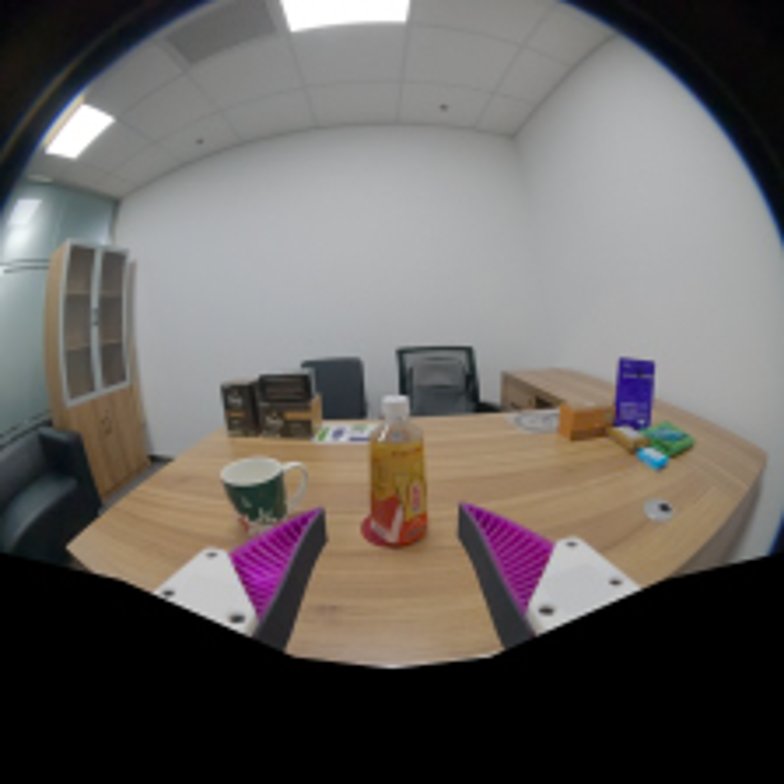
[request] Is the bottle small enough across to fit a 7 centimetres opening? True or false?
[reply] True
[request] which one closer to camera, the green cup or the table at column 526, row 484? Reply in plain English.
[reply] Going with the green cup.
